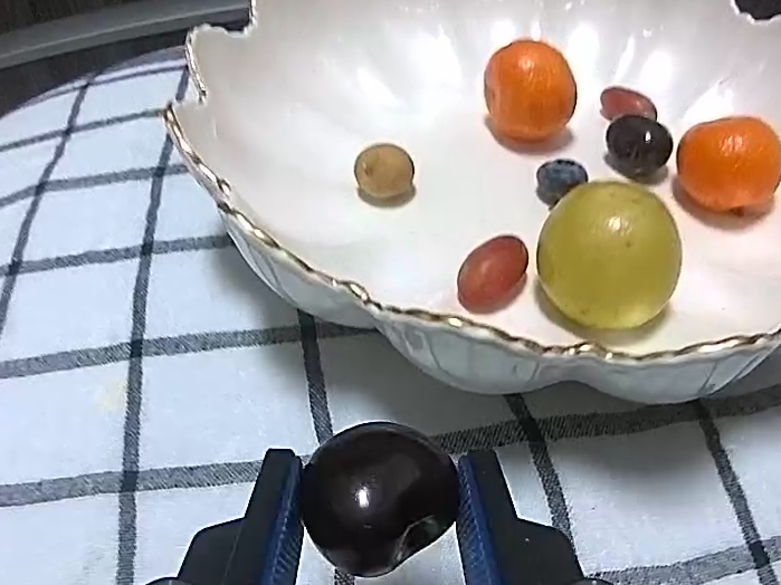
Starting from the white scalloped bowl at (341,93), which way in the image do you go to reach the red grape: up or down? down
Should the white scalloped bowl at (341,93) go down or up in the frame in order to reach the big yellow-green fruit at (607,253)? down
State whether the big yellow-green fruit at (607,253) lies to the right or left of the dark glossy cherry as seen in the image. right
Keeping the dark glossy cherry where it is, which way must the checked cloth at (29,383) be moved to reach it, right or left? right
